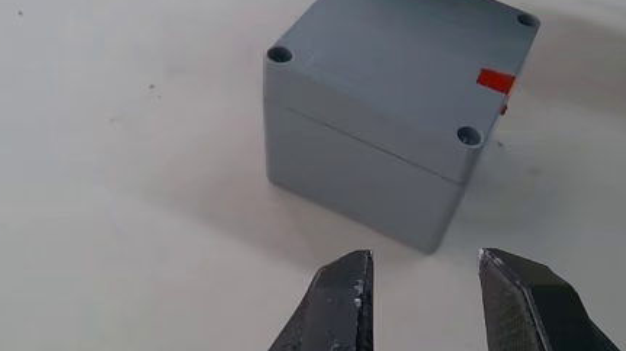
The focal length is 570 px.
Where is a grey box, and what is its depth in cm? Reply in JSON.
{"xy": [382, 115], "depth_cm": 17.3}
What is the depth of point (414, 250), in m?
0.217
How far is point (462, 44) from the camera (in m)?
0.196
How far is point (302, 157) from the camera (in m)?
0.200
